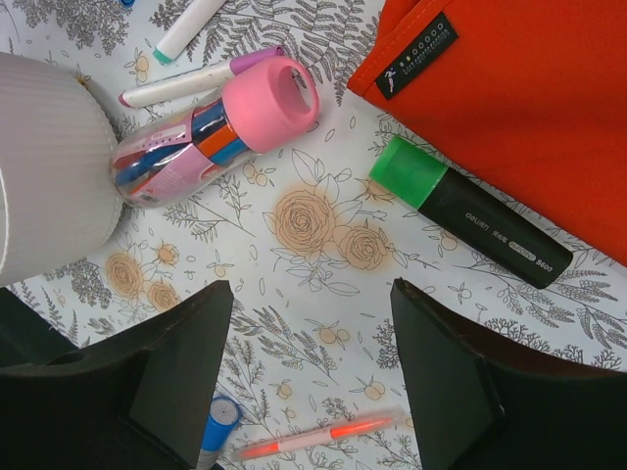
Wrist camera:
Please find the distance between the orange cloth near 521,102 and the gripper's fingertips.
Approx. 113 millimetres
Is the black marker sitting left or right of the fingertips?
Right
What is the depth value of the black marker?
Approx. 189 millimetres
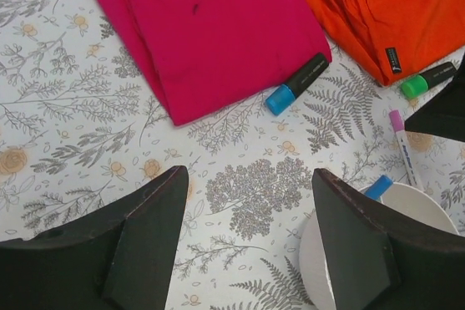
Please find the distance between the blue-capped marker near 285,94 and the gripper's fingertips.
Approx. 275 millimetres
Is the pink-capped white marker near 413,177 sitting left or right of the fingertips?
Right
What is the depth value of the pink-capped white marker near 413,177?
Approx. 430 millimetres
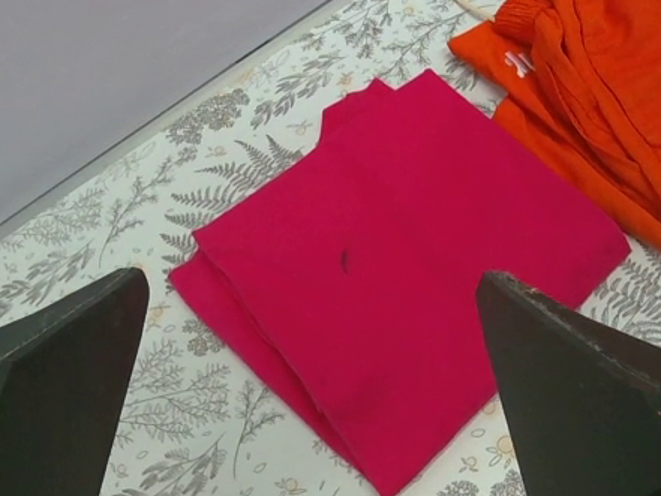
Please find the distance between the magenta cloth near 336,280 and the gripper's fingertips.
Approx. 264 millimetres
Is the orange cloth near 649,57 sitting left or right of the fingertips?
Right
What is the depth value of the orange cloth near 649,57?
Approx. 432 millimetres
